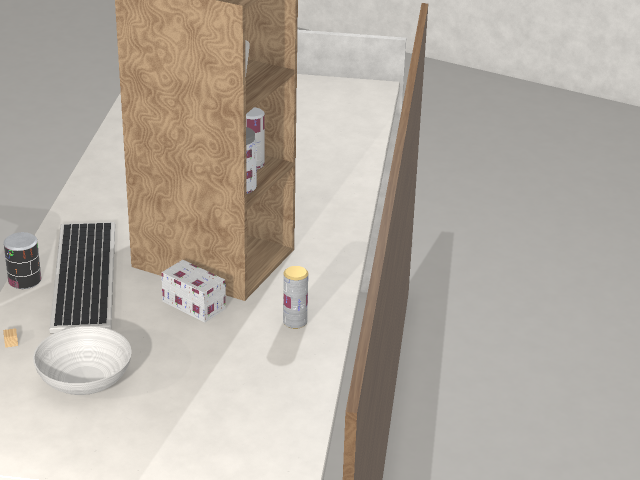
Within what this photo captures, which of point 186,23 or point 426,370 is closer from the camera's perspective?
point 186,23

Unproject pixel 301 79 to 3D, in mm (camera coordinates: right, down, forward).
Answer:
(-55, -476, 3989)

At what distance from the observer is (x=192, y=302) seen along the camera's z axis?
292.2cm

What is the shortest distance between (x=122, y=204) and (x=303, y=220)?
0.455 metres

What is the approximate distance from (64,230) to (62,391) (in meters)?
0.638

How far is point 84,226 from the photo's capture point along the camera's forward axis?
3222 millimetres

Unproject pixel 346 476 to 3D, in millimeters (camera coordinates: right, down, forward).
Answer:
(47, 417, 2369)

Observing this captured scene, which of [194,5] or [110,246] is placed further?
[110,246]

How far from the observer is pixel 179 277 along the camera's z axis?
2.931 metres

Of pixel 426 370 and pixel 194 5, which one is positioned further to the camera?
pixel 426 370

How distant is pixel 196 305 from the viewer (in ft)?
9.571

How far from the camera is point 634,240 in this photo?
471.5 cm

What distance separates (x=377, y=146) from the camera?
3.639 meters

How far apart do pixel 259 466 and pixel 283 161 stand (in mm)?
798

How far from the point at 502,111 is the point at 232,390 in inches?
121.86

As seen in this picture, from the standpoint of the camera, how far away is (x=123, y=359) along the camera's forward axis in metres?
2.755

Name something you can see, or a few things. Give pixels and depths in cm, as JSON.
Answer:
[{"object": "box", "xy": [193, 290], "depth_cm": 290.2}, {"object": "keyboard", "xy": [84, 276], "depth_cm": 303.8}]

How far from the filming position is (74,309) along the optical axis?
2927mm
